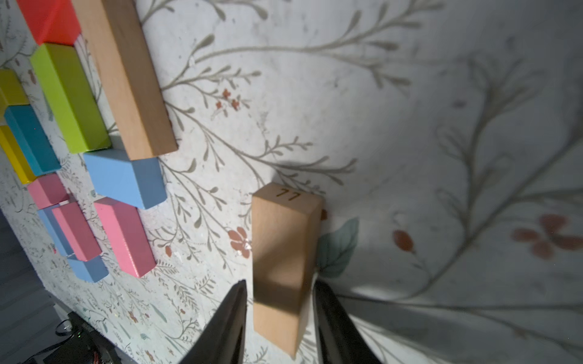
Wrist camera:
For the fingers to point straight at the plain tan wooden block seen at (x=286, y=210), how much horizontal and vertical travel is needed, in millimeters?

1 mm right, 46 mm up

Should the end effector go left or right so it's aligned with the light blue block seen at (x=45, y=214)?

left

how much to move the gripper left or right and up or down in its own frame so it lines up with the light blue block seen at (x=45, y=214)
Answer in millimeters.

285 mm left, 57 mm down

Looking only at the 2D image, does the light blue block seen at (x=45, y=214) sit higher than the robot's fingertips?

yes

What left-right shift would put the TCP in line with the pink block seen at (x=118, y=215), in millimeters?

120 mm left

